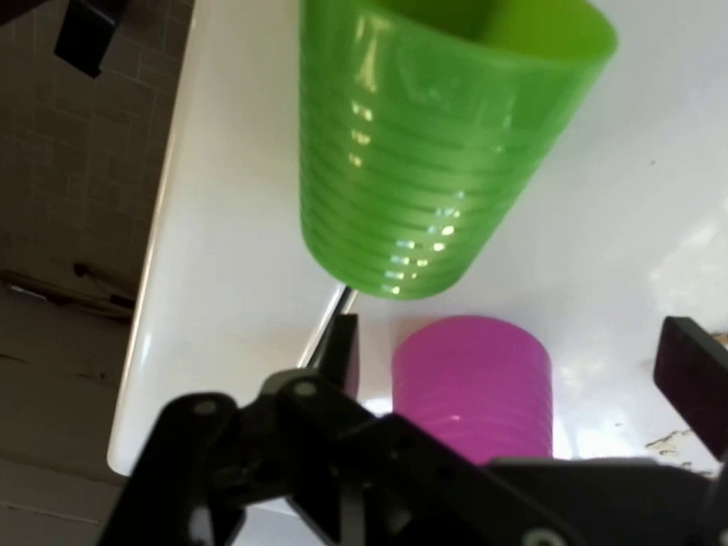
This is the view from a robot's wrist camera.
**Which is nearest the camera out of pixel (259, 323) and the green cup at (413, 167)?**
Should be the green cup at (413, 167).

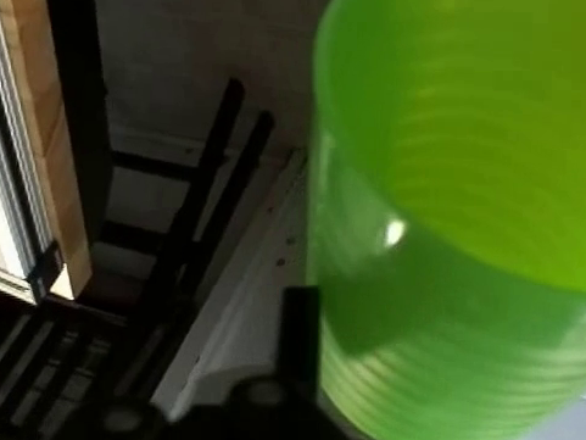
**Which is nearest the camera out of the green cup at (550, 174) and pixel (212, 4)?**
Should be the green cup at (550, 174).

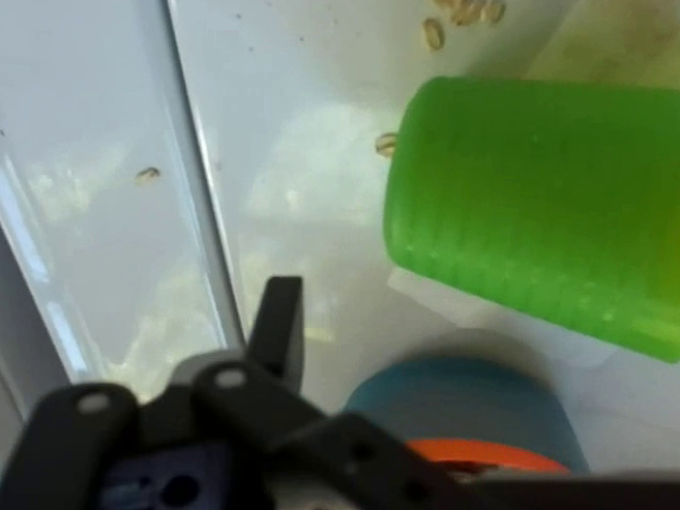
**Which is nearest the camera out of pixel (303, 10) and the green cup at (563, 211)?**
Should be the green cup at (563, 211).

